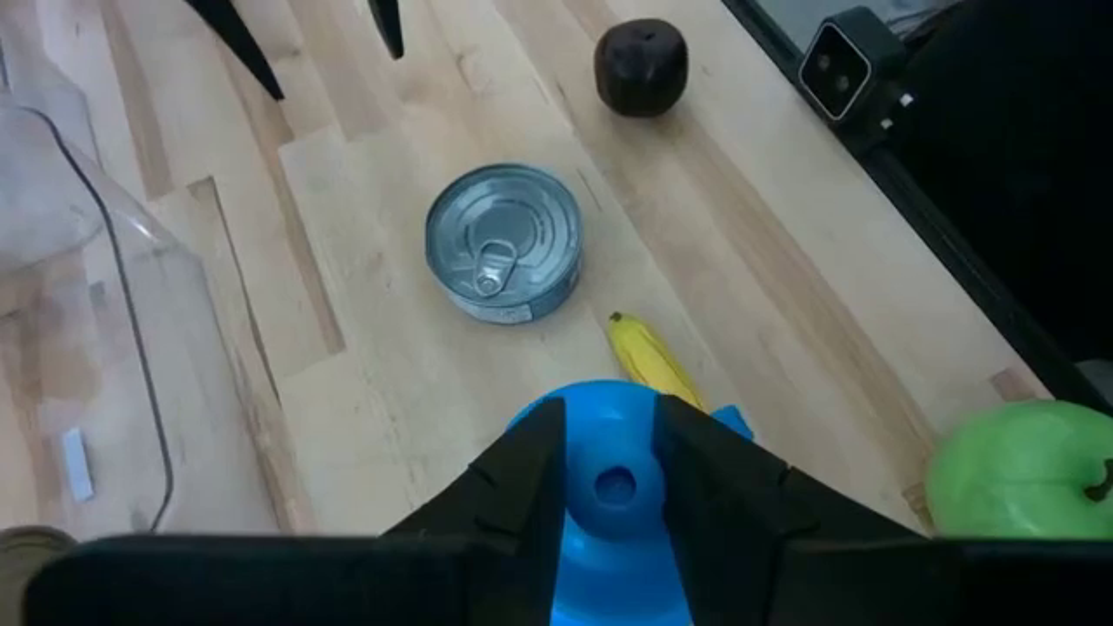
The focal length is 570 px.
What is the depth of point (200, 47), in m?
0.401
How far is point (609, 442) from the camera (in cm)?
10.2
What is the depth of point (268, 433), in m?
0.299
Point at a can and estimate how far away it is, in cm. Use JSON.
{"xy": [505, 240], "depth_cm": 29.9}
